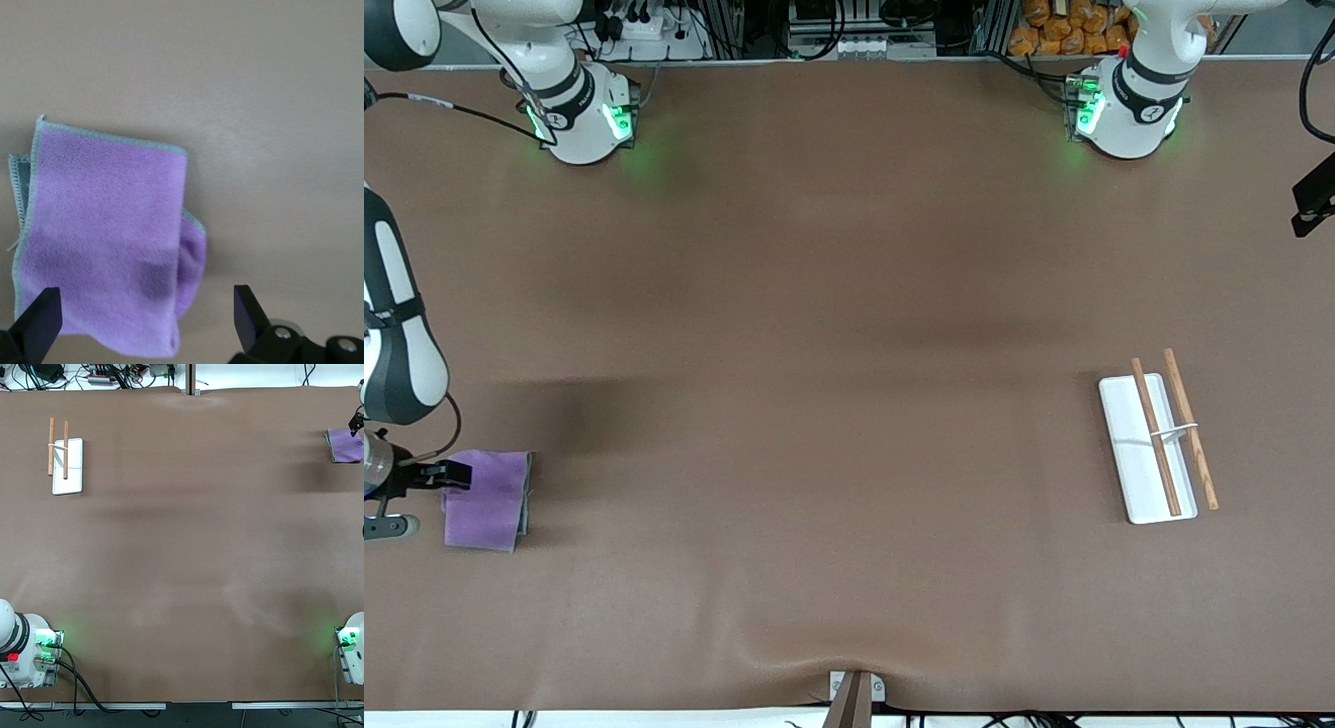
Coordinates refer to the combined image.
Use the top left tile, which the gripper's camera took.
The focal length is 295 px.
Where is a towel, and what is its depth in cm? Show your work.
Pixel: (105, 232)
Endpoints: (78, 334), (124, 137)
Apparent span = sqrt((124 - 78)^2 + (334 - 137)^2) = 202 px
Physical span: about 14.2 cm
Depth = focal length * physical span / apparent span = 295 * 14.2 / 202 = 20.7 cm
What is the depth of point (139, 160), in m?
0.20
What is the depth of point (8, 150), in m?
0.20
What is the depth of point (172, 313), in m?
0.20
